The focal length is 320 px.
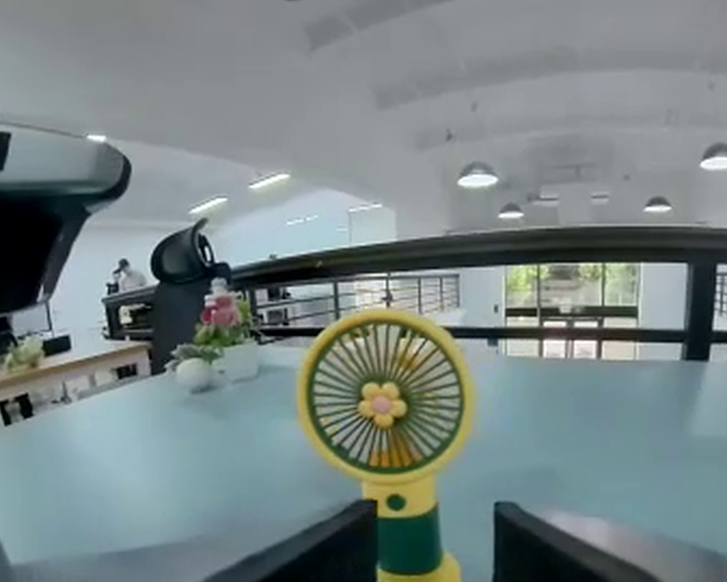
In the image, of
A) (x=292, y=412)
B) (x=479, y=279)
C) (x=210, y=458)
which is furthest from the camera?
(x=479, y=279)

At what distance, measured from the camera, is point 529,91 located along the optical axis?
3772 mm

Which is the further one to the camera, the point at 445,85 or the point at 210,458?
the point at 445,85

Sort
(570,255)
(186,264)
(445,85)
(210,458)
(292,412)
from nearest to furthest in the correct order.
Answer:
(210,458) → (292,412) → (570,255) → (186,264) → (445,85)

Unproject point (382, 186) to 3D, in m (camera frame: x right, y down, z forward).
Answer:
(0.262, -1.609, 5.004)

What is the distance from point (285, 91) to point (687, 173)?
6324mm

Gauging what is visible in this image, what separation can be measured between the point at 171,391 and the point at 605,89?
5.328 meters

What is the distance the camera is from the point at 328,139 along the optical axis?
4043 millimetres

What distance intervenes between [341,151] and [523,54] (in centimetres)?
255.7

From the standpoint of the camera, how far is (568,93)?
3.622 metres

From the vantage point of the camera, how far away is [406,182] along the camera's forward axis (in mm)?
5530

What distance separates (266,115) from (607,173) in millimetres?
5379

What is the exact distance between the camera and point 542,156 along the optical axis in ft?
16.705

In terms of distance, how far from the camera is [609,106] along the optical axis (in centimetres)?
362.5

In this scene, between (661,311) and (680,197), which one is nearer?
(680,197)

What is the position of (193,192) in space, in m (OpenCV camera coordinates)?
(-3.398, -1.967, 6.394)

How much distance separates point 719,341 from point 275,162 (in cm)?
377.2

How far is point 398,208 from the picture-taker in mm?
5552

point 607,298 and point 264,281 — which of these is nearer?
point 264,281

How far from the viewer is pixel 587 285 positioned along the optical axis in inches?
236.70

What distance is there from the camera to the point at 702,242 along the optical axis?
44.8 centimetres

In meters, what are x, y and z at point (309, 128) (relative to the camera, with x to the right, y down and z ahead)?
(-0.675, -1.901, 3.783)

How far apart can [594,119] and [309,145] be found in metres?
4.130
